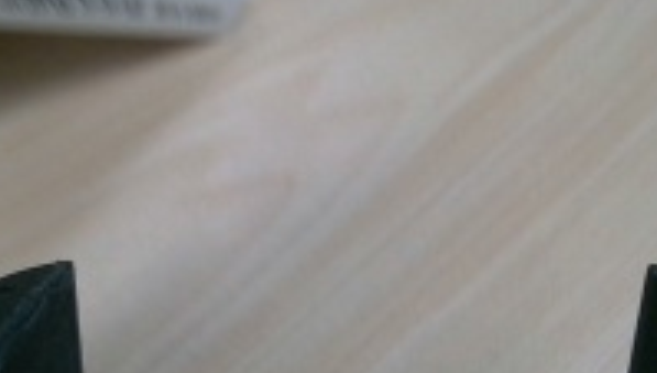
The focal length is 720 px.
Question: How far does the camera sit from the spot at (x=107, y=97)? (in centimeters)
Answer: 18.9

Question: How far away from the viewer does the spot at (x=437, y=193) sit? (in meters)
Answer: 0.187

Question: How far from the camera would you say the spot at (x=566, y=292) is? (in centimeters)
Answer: 17.6

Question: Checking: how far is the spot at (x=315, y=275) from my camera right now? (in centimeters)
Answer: 17.0

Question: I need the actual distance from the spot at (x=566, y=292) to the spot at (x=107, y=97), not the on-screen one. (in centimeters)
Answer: 12.7

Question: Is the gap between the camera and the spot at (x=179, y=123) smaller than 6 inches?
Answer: No

